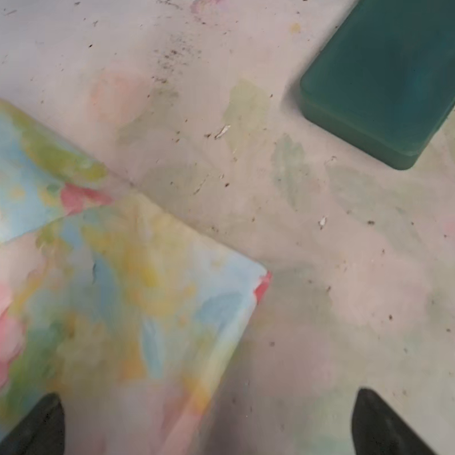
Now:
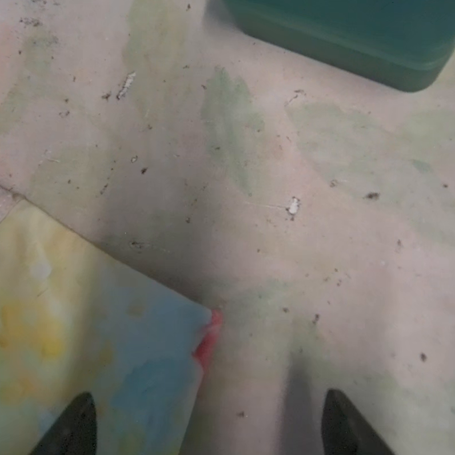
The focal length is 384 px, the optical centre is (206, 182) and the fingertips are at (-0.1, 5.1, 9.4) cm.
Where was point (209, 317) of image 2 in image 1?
[265, 273]
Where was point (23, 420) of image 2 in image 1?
[134, 317]
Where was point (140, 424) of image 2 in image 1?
[213, 329]
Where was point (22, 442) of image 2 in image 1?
[132, 330]
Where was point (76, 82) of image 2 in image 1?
[187, 122]
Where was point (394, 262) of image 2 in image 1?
[379, 261]
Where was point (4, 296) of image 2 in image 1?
[128, 240]
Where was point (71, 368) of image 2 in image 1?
[161, 297]
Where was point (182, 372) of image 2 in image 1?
[245, 301]
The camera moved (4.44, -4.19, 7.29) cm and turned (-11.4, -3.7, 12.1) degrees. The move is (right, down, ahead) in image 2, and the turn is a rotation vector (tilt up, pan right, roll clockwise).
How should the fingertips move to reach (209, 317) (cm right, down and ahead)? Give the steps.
Same point in image 1: (265, 273)
Lens distortion: small
With the camera's turn undone = (265, 273) rotated by (11.4, 3.7, -12.1) degrees = (299, 179)
Shift in y = 179 - 317 = -138 px
Pixels from centre = 179 - 182 = -3 px
Depth = (focal length · move down - pixels from centre · move ahead) / shift = (384 · (-4.19) - (-3) · 7.29) / (-138) = (-1608.96 - (-21.87)) / (-138) = -1587.09 / (-138) = 11.5 cm
Right of the camera ≈ 0.1 cm
Down from the camera ≈ 3.7 cm
From the fingertips = (right, down, depth) - fingertips = (0.1, 3.7, 11.5) - (-0.1, 5.1, 9.4) = (0.2, -1.4, 2.1) cm
If I closed now, would that point be between the fingertips? no
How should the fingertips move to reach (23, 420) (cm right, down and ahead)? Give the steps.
Same point in image 1: (134, 317)
Lens distortion: small
With the camera's turn undone = (134, 317) rotated by (11.4, 3.7, -12.1) degrees = (183, 244)
Shift in y = 244 - 420 = -176 px
Pixels from centre = 244 - 182 = 62 px
Depth = (focal length · move down - pixels from centre · move ahead) / shift = (384 · (-4.19) - 62 · 7.29) / (-176) = (-1608.96 - 451.98) / (-176) = -2060.94 / (-176) = 11.7 cm
Right of the camera ≈ -5.5 cm
Down from the camera ≈ 6.7 cm
From the fingertips = (right, down, depth) - fingertips = (-5.5, 6.7, 11.7) - (-0.1, 5.1, 9.4) = (-5.4, 1.6, 2.3) cm
If I closed now, would that point be between the fingertips? no
